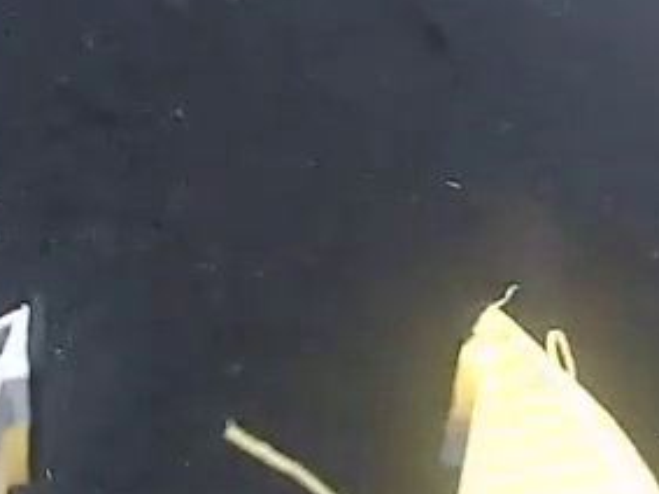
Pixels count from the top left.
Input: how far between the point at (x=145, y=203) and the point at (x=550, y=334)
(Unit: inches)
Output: 4.0 inches
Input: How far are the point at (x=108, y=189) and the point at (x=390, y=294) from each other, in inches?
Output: 2.6 inches
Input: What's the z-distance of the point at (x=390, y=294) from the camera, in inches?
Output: 9.5 inches
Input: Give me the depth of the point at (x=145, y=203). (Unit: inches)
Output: 8.7 inches
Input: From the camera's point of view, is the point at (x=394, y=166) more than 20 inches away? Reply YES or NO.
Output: NO
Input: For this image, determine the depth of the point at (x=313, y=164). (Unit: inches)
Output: 9.9 inches
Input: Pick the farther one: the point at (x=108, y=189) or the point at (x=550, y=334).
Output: The point at (x=550, y=334)
